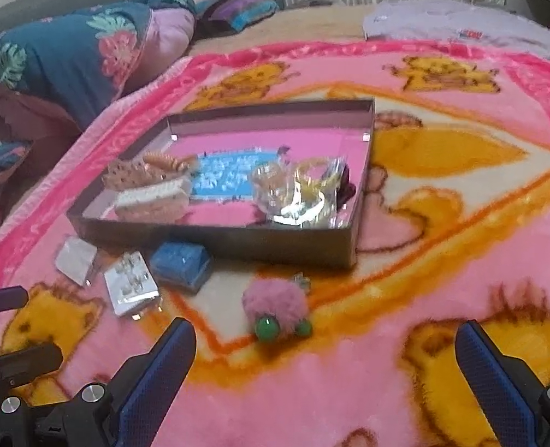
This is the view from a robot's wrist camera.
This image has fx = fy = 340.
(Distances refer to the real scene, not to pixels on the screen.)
line length pixel 375,178 to pixel 93,33 ... 66.5 centimetres
pixel 375,178 or pixel 296,149 farther away ... Pixel 296,149
pixel 238,242 distance from viewpoint ... 24.5 centimetres
pixel 444,249 depth ... 22.4 centimetres
